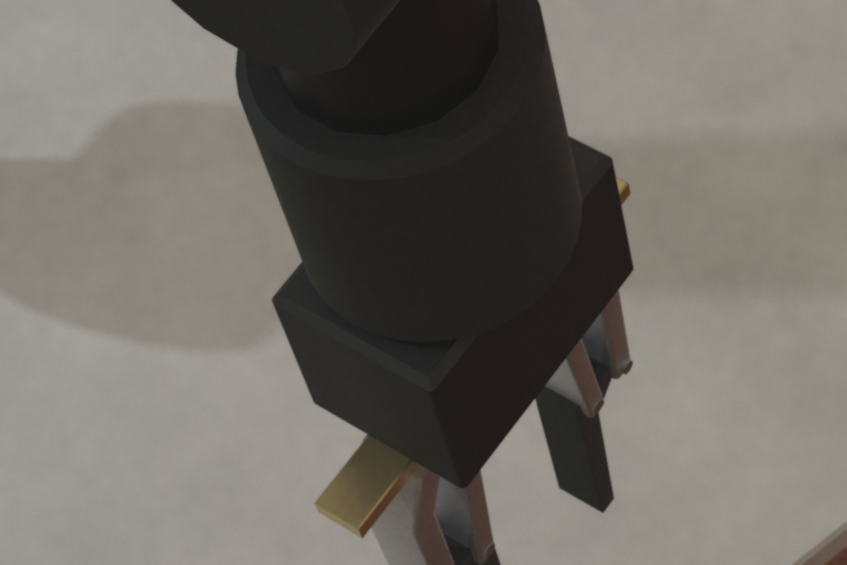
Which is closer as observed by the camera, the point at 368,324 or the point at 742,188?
the point at 368,324

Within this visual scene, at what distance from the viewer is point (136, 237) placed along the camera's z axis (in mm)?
1085

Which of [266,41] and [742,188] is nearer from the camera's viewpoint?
[266,41]

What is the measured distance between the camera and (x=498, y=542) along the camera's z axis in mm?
1020

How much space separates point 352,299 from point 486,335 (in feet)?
0.119

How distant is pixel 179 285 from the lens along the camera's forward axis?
1.074m

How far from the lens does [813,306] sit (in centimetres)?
106.2

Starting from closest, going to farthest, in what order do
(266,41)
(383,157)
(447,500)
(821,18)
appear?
(266,41) < (383,157) < (447,500) < (821,18)

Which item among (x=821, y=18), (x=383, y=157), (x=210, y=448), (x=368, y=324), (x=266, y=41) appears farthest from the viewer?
(x=821, y=18)

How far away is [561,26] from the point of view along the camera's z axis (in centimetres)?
112.5

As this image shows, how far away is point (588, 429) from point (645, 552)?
25.2cm

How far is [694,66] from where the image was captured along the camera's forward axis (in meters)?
1.115

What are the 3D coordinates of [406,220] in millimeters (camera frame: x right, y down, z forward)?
(-4, -14, 595)

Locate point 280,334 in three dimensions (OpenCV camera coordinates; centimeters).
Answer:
(-5.7, 2.0, 106.3)

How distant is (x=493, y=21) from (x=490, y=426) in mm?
128

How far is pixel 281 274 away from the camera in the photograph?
3.529 feet

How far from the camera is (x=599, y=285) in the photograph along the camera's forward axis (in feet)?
2.265

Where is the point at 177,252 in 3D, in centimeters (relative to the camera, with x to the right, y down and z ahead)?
(-9.9, -1.2, 108.1)

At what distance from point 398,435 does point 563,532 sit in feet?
1.162

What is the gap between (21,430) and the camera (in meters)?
1.047

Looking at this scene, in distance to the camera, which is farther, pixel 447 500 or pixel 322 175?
pixel 447 500

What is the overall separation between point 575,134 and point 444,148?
525mm

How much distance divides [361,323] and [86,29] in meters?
0.519
